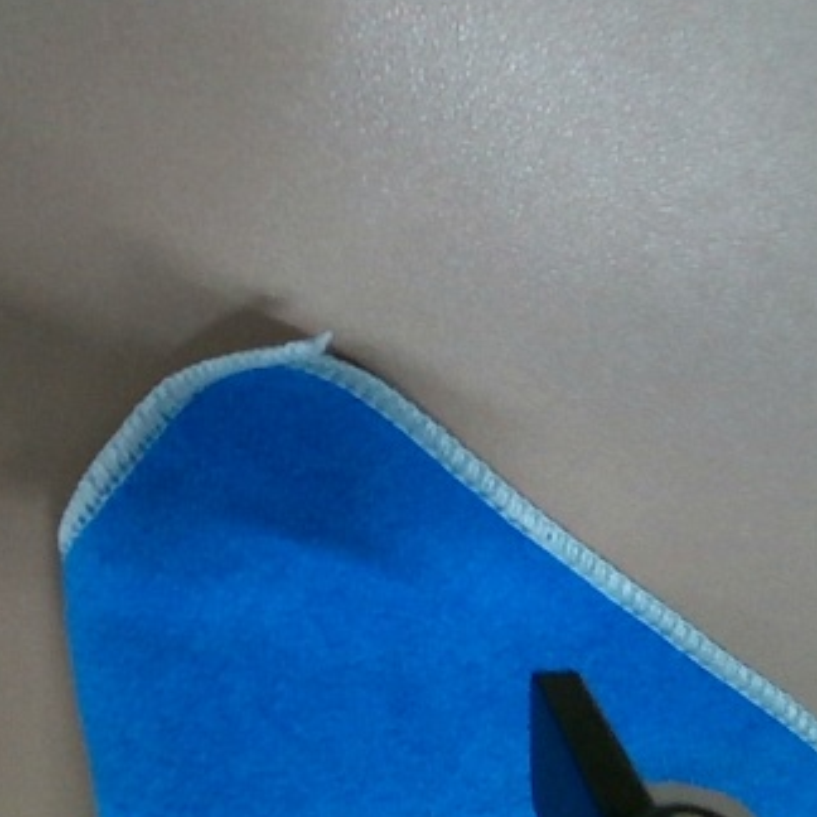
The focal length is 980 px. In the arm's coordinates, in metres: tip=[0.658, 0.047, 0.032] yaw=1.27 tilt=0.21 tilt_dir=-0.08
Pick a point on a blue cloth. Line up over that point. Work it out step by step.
Blue cloth: at (313, 598)
Going straight down, the gripper lands at: (247, 589)
Error right in the image ≈ 0.014 m
Error up in the image ≈ -0.003 m
Image right, in the arm's axes = (cos(yaw), sin(yaw)) = (cos(1.27), sin(1.27)) = (0.296, 0.955)
Image up, in the arm's axes = (-sin(yaw), cos(yaw)) = (-0.955, 0.296)
Move = error right × image right + error up × image up = 0.014 × (0.296, 0.955) + (-0.003) × (-0.955, 0.296) = (0.007, 0.012) m
Goal = tip + move = (0.658, 0.047) + (0.007, 0.012) = (0.665, 0.059) m
Length of the move = √(0.007² + 0.012²) = 0.014 m
Already lined up (within 0.02 m)? 0.014 < 0.02, so yes
